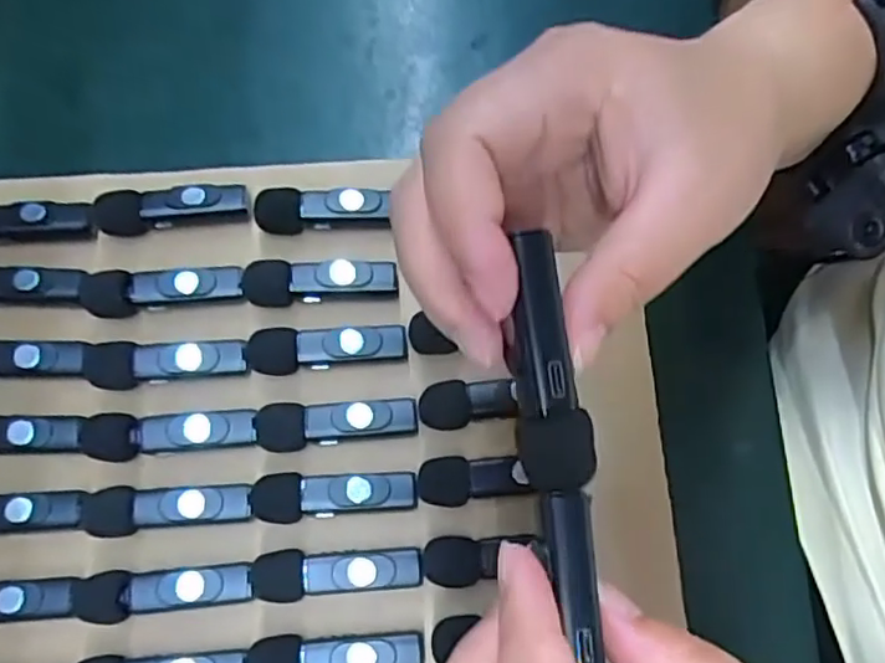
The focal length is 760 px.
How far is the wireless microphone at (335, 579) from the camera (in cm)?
29.4
